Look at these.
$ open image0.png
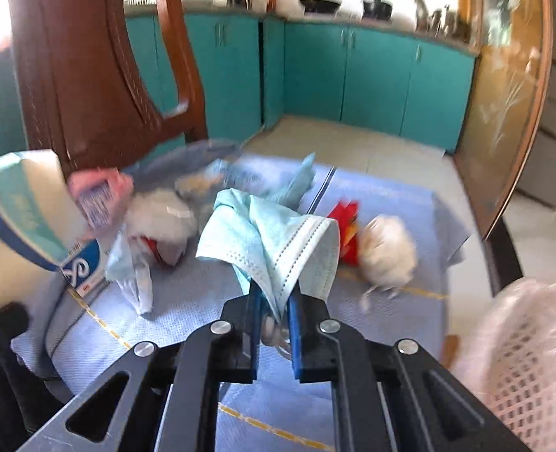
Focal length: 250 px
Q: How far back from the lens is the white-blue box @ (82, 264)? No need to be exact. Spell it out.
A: eight inches
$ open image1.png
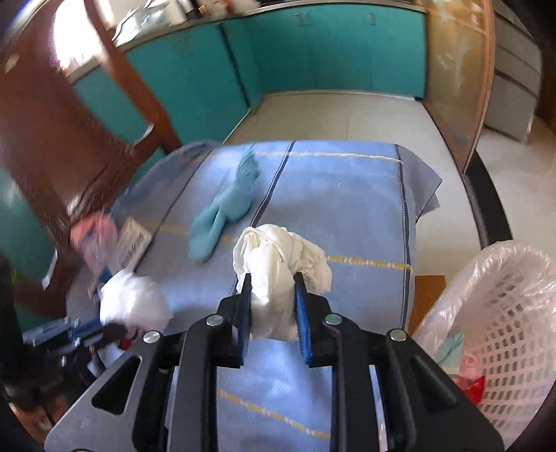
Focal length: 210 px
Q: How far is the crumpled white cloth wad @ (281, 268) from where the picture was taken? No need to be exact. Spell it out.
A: four inches
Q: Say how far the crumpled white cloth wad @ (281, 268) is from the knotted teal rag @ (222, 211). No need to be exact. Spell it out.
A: six inches
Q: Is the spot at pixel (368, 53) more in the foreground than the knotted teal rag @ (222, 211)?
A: no
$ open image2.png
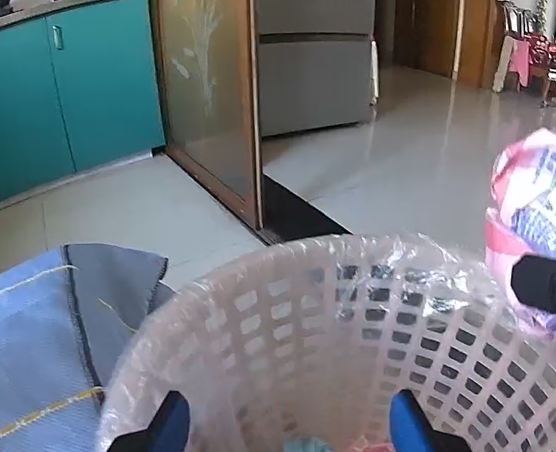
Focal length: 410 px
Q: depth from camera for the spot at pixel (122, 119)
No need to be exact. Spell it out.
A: sixty-four inches
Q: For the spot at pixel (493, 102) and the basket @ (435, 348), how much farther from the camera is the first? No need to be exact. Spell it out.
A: one hundred fourteen inches
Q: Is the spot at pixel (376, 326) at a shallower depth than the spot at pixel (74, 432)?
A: no
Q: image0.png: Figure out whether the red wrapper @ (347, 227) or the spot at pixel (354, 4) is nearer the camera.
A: the red wrapper @ (347, 227)
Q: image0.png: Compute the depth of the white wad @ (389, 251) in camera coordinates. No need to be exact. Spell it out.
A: eight inches
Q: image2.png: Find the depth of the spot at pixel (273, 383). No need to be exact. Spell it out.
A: ten inches
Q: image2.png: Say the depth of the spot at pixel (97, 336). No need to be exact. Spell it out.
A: ten inches
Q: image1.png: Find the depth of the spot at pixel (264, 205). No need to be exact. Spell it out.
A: ten inches
